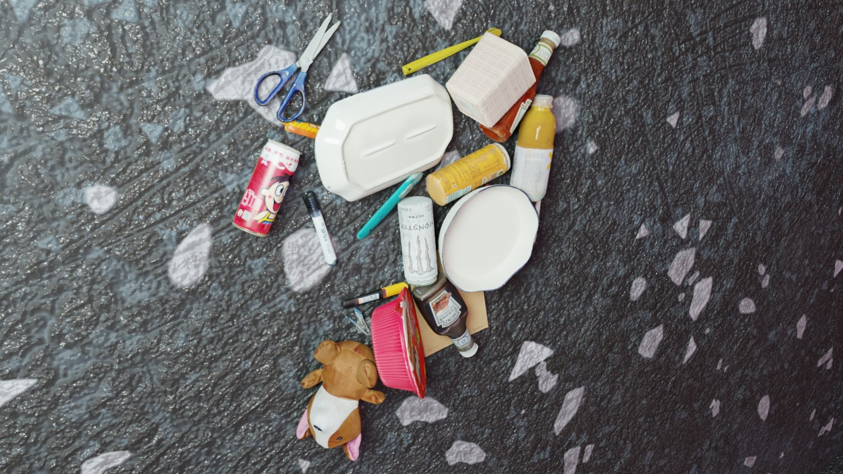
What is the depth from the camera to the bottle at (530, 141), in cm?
109.6
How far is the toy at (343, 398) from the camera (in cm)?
102.1
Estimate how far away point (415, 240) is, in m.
0.999
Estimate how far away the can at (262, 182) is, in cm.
86.6
